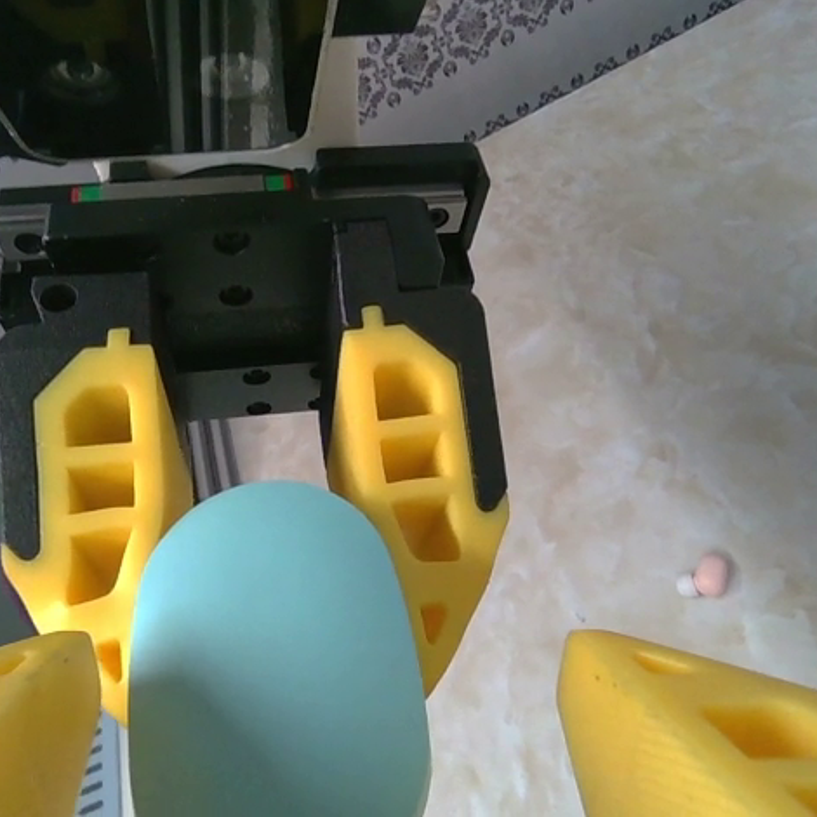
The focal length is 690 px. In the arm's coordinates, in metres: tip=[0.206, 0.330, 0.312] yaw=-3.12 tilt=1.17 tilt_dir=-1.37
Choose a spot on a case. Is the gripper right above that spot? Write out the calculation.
Case: pixel (275, 663)
Where the gripper would land: (330, 665)
Gap right in the image ≈ -0.005 m
Gap up in the image ≈ -0.001 m
Image right, in the arm's axes = (cos(yaw), sin(yaw)) = (cos(-3.12), sin(-3.12)) = (-1.000, -0.022)
Image up, in the arm's axes = (-sin(yaw), cos(yaw)) = (0.022, -1.000)
Move = gap right × image right + gap up × image up = -0.005 × (-1.000, -0.022) + (-0.001) × (0.022, -1.000) = (0.005, 0.001) m
Goal = tip + move = (0.206, 0.330) + (0.005, 0.001) = (0.211, 0.331) m
Length of the move = √(0.005² + 0.001²) = 0.005 m
Lined up (within 0.02 m)? 0.005 < 0.02, so yes
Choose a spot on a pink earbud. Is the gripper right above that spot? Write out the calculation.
Pink earbud: pixel (708, 576)
Where the gripper would land: (330, 665)
Gap right in the image ≈ 0.091 m
Gap up in the image ≈ 0.120 m
Image right, in the arm's axes = (cos(yaw), sin(yaw)) = (cos(-3.12), sin(-3.12)) = (-1.000, -0.022)
Image up, in the arm's axes = (-sin(yaw), cos(yaw)) = (0.022, -1.000)
Move = gap right × image right + gap up × image up = 0.091 × (-1.000, -0.022) + 0.120 × (0.022, -1.000) = (-0.088, -0.122) m
Goal = tip + move = (0.206, 0.330) + (-0.088, -0.122) = (0.118, 0.208) m
Length of the move = √((-0.088)² + (-0.122)²) = 0.150 m
Lined up (within 0.02 m)? 0.150 ≥ 0.02, so no
